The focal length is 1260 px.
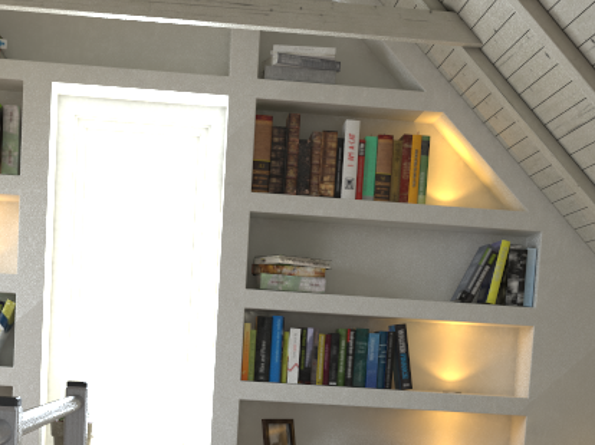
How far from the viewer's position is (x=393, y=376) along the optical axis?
470cm

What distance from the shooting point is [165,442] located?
15.5ft

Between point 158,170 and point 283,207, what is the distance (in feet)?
1.96

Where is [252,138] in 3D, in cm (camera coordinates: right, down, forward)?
(-16, -28, 454)

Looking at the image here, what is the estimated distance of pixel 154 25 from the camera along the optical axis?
4.76 m

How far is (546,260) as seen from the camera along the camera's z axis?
4.59 m

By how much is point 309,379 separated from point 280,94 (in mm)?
987

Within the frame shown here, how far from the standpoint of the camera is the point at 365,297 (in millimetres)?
4521

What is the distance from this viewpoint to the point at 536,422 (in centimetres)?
453

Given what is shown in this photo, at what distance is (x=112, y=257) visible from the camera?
482cm

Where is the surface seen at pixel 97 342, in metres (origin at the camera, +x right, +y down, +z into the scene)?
(-0.76, 0.44, 4.78)

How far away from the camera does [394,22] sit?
13.4 feet

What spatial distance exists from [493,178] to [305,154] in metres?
0.68

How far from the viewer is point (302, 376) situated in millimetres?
4511

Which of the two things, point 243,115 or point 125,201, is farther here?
point 125,201

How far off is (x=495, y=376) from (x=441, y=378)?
20 cm

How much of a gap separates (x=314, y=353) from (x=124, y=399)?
0.78 metres

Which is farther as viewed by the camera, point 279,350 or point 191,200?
point 191,200

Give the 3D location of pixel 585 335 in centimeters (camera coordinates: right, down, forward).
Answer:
(103, 40, 457)

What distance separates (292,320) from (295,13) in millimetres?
1160
